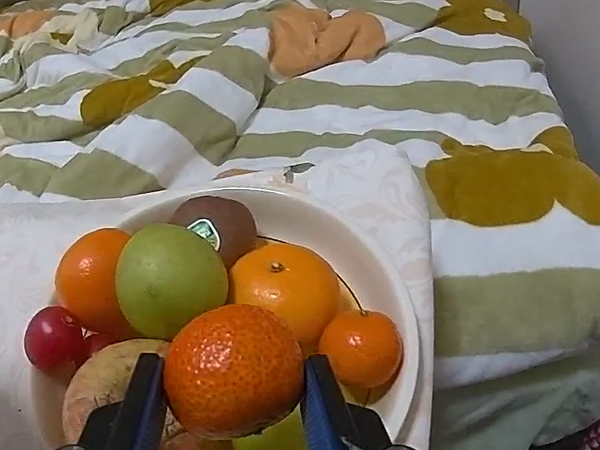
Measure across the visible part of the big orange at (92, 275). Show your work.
Physical span ~ 5.2 cm
Endpoints: (92, 232), (92, 330)
Span in the image = 330 - 232 = 98 px
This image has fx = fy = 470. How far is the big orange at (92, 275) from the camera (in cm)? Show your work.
Distance from the camera = focal length * physical span / span in the image = 470 * 5.2 / 98 = 24.9 cm
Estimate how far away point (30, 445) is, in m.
0.234
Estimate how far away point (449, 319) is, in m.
0.384
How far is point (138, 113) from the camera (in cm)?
59.8
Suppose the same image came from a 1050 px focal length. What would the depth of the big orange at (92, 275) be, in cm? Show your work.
Distance from the camera = focal length * physical span / span in the image = 1050 * 5.2 / 98 = 55.7 cm
